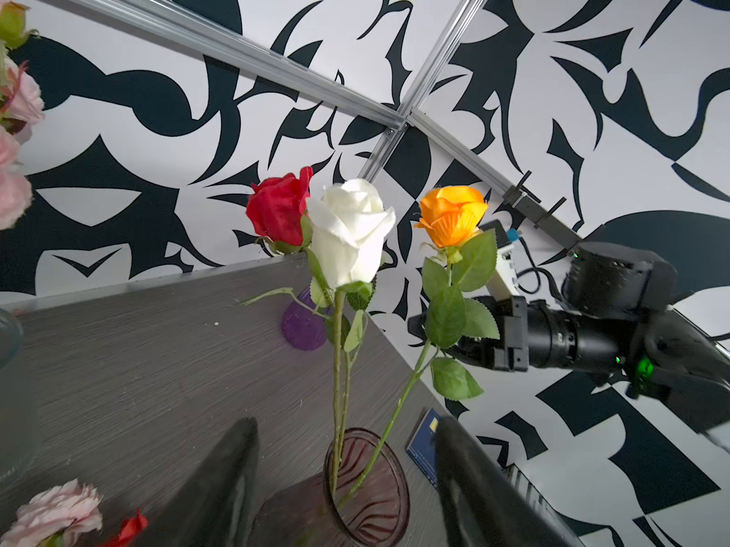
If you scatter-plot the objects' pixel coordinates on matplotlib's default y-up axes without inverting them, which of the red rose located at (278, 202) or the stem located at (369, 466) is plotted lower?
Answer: the red rose
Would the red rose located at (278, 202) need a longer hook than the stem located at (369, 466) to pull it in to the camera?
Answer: no
